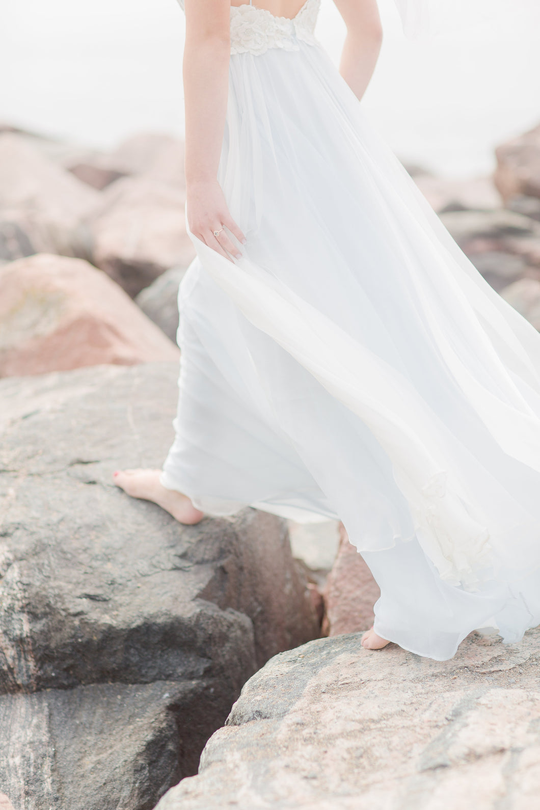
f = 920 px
[INFO] measured depth of the gray granite rock at 163,300: 3.39 m
